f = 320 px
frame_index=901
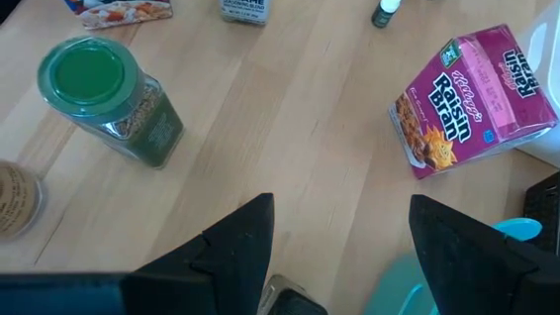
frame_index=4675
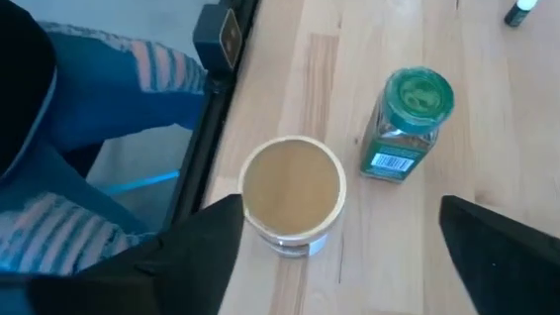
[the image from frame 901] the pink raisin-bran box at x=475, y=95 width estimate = 7.3 centimeters
